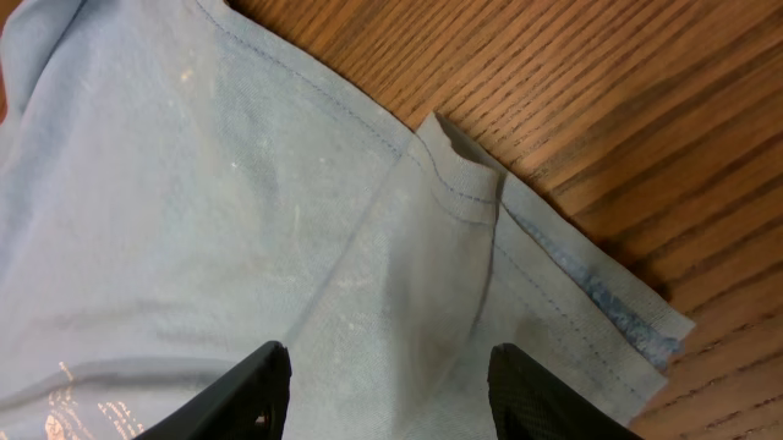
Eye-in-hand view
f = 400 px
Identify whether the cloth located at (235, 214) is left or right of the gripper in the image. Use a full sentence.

Relative to my fingers, the cloth located at (235, 214) is on my left.

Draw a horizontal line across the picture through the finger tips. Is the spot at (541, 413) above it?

No.

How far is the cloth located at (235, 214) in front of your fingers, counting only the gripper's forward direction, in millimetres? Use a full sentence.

The approach depth from the fingertips to the cloth located at (235, 214) is about 94 mm.

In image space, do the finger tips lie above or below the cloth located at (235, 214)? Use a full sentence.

The finger tips appear below the cloth located at (235, 214) in the image.

